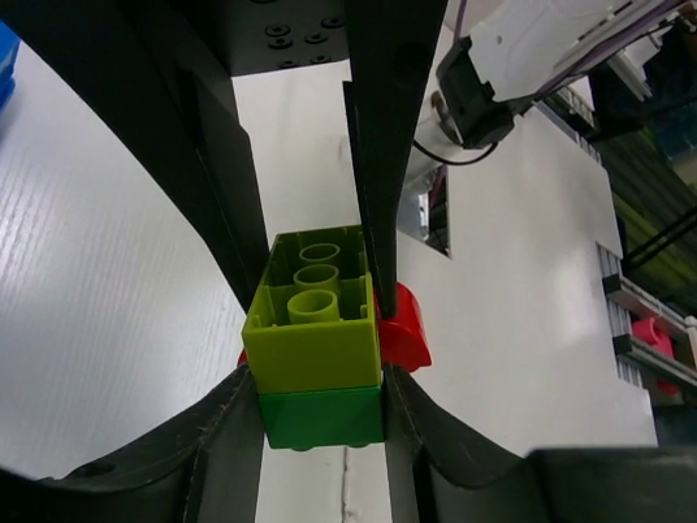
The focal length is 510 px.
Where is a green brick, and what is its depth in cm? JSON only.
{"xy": [303, 422], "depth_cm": 13.5}
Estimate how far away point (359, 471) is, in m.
0.413
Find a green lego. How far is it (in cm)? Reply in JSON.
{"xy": [308, 335], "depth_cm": 12.2}
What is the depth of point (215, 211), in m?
0.124
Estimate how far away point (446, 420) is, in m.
0.099
